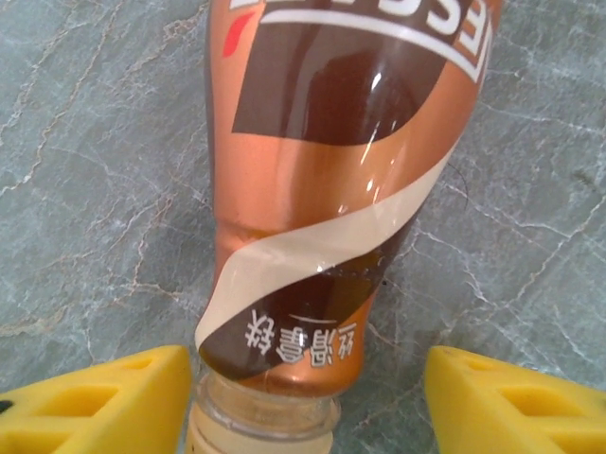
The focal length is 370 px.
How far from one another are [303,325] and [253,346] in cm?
1.0

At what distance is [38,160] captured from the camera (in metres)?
0.12

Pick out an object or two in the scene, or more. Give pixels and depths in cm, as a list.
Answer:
- brown bottle (322, 189): 6.1 cm

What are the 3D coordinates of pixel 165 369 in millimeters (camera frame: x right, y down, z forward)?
(-30, 31, 78)

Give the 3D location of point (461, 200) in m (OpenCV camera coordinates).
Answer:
(0.043, -0.006, 0.102)

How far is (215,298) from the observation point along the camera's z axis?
0.07 metres

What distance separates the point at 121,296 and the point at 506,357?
10.9 centimetres

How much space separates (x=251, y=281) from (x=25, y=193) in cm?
9.6

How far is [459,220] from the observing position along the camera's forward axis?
101mm

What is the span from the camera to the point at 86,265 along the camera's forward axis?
112 mm

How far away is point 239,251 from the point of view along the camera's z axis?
0.07 m

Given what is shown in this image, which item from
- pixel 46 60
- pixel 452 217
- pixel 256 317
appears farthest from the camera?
pixel 46 60

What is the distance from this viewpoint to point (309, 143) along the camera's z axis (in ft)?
0.19

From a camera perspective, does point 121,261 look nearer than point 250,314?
No

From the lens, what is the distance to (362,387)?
3.89 inches

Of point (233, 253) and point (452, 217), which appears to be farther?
point (452, 217)

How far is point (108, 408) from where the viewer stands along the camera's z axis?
0.06 m
